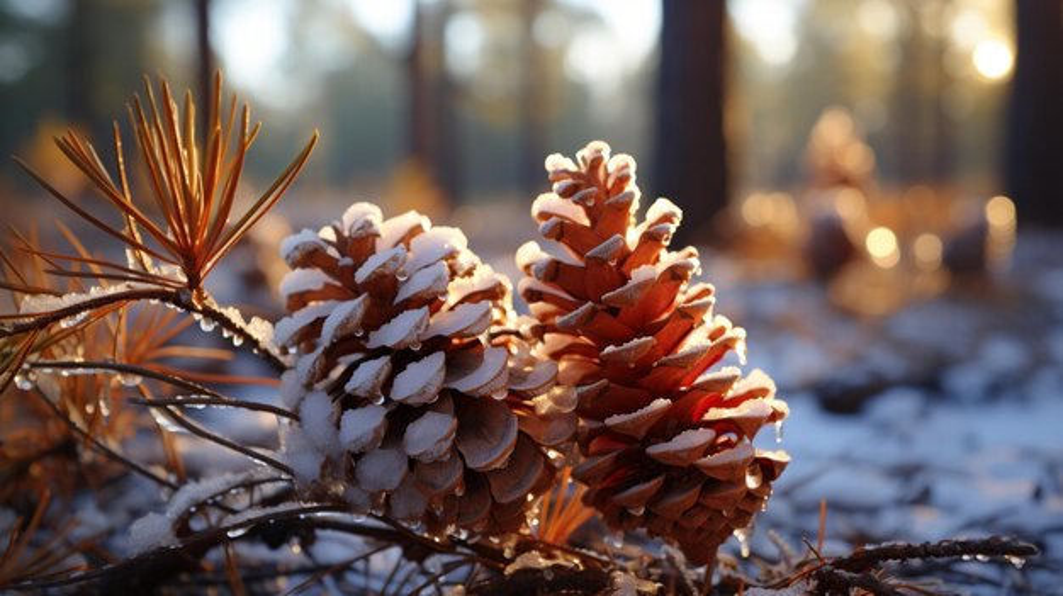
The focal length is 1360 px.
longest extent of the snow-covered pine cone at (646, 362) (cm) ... 8.6
